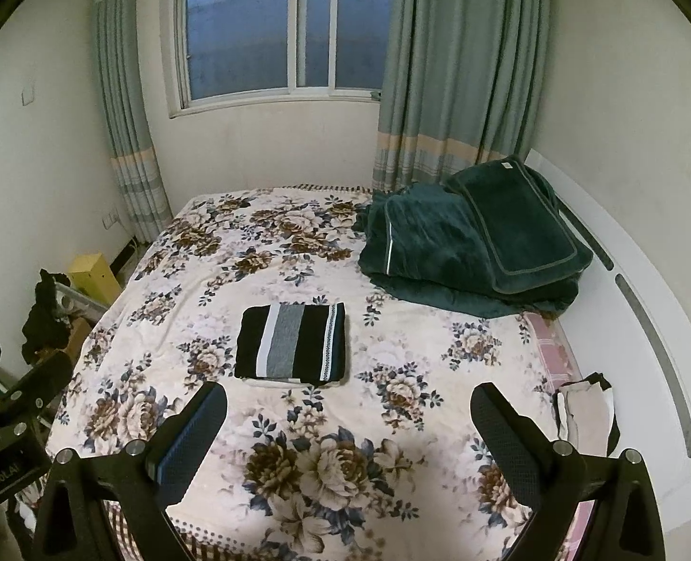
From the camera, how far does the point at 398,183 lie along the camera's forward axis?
1.549 meters

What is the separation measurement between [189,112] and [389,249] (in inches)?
59.85

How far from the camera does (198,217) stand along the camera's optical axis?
130.1 cm

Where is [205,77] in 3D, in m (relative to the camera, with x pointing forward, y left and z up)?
(1.336, 0.852, 1.279)

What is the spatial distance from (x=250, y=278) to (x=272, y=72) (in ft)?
4.086

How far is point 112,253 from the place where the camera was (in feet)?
5.446

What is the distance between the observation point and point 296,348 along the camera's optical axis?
0.703 metres

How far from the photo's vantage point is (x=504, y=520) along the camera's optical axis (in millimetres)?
444

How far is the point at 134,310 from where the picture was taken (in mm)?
875

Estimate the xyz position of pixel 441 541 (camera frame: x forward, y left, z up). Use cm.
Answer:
(42.9, -21.6, -57.2)

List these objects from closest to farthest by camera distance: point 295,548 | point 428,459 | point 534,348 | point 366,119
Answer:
point 295,548, point 428,459, point 534,348, point 366,119

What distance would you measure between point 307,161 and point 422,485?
162.0 centimetres

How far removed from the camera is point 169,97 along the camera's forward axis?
1318 millimetres

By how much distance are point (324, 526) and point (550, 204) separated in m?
1.226

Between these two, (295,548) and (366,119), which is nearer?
(295,548)

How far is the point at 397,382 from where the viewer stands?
750mm

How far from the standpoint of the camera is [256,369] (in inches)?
26.22

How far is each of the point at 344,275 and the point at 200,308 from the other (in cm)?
51.1

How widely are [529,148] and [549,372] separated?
1183 mm

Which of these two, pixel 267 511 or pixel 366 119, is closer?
pixel 267 511

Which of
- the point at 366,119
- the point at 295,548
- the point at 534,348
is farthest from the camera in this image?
the point at 366,119

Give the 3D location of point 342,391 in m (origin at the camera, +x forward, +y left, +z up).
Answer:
(0.729, 0.008, -0.288)

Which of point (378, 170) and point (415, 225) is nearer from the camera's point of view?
point (415, 225)
